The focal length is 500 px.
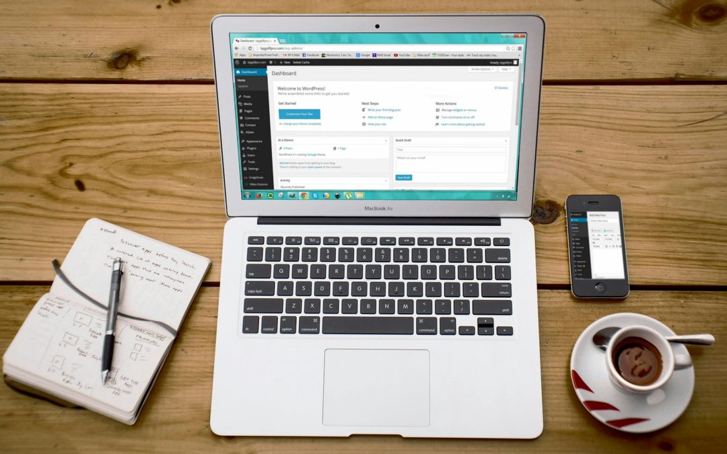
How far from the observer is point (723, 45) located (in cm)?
85

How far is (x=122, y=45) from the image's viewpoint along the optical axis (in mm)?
867

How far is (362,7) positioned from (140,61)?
0.40 metres

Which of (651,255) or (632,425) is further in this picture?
(651,255)

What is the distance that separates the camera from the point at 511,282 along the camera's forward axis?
729mm

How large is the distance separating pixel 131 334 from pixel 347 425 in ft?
1.08

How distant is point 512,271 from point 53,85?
0.82 metres

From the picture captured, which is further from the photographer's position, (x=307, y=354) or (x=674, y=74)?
(x=674, y=74)

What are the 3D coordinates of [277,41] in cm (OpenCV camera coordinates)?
(-12, -26, 70)

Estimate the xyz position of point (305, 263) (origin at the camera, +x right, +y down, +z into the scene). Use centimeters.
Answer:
(-9, 5, 74)

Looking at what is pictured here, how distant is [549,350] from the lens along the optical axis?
73cm

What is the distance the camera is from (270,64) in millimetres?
705

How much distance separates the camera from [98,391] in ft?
2.23

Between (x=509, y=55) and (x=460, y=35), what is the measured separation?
0.24 feet

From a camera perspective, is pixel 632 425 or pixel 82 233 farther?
pixel 82 233

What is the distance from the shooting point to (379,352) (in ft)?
2.30

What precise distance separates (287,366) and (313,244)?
0.18m

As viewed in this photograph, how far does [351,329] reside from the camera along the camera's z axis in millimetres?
709

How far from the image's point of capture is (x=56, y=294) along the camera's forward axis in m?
0.74

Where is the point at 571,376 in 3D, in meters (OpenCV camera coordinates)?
(0.29, 0.21, 0.69)

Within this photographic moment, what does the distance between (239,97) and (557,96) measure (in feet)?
1.70
